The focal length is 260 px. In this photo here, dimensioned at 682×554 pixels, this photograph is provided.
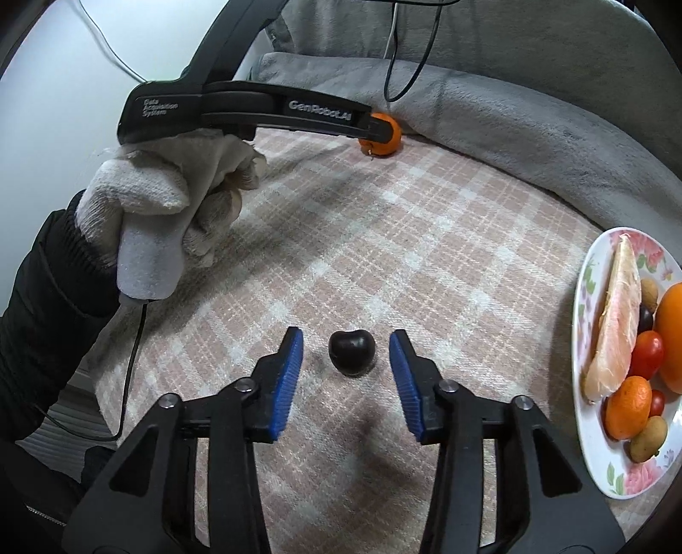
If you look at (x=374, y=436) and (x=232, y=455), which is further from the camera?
(x=374, y=436)

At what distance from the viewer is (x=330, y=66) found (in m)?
0.24

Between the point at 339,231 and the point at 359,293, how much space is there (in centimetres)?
5.3

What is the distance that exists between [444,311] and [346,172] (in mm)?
147

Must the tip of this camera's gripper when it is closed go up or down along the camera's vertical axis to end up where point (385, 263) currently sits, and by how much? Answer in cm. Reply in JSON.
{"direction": "up", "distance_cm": 4.0}

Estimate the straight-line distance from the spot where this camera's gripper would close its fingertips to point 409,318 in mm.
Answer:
41

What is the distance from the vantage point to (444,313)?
0.467 feet

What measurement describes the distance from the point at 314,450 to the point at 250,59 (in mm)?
459

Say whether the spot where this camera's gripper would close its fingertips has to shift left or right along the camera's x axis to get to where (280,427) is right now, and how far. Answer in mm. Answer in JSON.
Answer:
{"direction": "left", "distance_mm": 19}

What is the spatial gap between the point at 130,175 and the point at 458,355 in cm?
19.6

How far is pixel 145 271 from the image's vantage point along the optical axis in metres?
0.12

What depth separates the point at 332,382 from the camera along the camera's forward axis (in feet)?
0.44

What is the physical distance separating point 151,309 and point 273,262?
0.418 ft

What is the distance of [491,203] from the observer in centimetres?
17.5

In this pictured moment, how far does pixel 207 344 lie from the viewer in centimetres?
15.9

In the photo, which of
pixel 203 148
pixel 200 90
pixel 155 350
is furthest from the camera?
pixel 155 350

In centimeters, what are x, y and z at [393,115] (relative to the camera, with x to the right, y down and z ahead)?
(4.8, -14.8, 22.1)

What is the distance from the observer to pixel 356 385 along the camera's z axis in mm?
131

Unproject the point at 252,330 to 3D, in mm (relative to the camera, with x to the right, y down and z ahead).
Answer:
(-58, 40, 159)

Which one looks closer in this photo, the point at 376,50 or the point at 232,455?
the point at 232,455

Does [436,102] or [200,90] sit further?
[436,102]

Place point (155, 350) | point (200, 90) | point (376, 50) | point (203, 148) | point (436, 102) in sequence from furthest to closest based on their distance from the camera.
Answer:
point (376, 50) > point (436, 102) > point (155, 350) > point (203, 148) > point (200, 90)

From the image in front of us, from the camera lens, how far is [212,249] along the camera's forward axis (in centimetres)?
15.8

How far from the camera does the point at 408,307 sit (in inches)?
5.87

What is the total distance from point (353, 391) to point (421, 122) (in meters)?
0.23

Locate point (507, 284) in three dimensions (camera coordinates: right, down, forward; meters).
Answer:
(0.102, 0.009, 0.141)

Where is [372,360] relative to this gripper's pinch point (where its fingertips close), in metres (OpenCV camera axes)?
(0.015, 0.014, 0.008)
